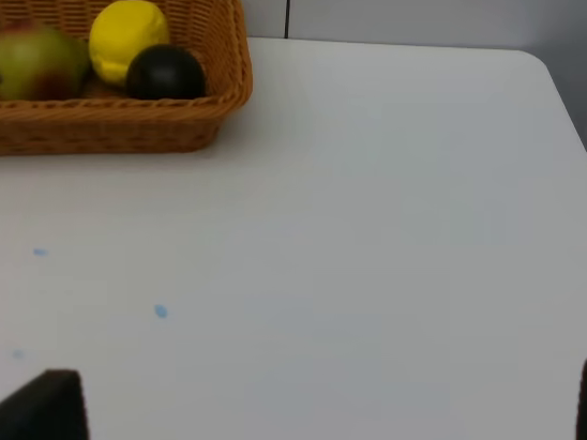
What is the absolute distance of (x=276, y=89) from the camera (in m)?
0.63

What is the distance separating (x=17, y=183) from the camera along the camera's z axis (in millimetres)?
520

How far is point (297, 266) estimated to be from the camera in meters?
0.48

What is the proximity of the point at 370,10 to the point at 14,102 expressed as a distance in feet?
1.19

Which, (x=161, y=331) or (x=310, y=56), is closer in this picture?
(x=161, y=331)

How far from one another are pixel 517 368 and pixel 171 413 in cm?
22.8

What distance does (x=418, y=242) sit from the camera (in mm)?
504

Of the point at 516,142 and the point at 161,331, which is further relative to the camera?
the point at 516,142

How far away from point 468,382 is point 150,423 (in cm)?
20.4

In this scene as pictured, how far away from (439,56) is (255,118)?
0.23 meters

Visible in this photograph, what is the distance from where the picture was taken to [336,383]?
415 millimetres

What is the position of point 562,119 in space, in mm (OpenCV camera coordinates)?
(261, -97, 625)

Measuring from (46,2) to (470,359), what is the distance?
0.48 m

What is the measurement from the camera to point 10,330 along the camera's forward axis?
0.43 meters

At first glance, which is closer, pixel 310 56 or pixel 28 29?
pixel 28 29

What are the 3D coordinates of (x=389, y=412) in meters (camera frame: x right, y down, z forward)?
(0.060, 0.121, 0.403)

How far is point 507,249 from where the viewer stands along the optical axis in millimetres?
504

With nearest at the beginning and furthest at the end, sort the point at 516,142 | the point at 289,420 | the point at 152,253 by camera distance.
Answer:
1. the point at 289,420
2. the point at 152,253
3. the point at 516,142

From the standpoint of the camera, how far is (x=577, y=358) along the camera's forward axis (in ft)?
1.44

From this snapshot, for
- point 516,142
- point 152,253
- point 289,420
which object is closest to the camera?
point 289,420

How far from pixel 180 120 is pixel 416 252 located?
0.676ft

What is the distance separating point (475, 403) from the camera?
16.19 inches

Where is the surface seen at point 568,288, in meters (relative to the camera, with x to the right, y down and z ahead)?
(0.206, 0.051, 0.481)
